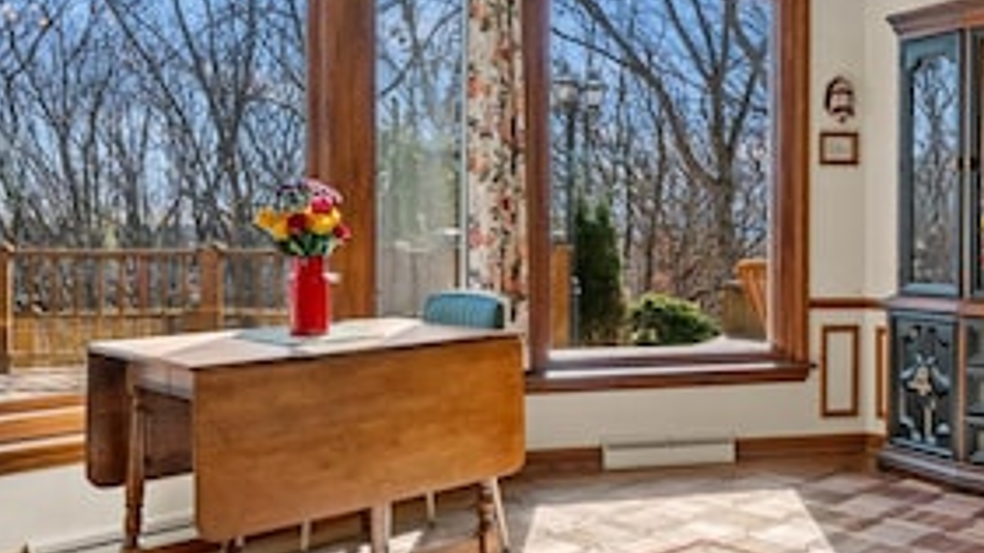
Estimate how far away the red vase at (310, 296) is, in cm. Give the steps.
Edges: (309, 256), (311, 337)
Real size ≈ 21.6 cm
Apparent size = √((311 − 309)² + (337 − 256)²) = 81 px
Focal length ≈ 1090 px
Depth = focal length × real size ÷ apparent size = 1090 × 21.6 ÷ 81 = 290.7 cm
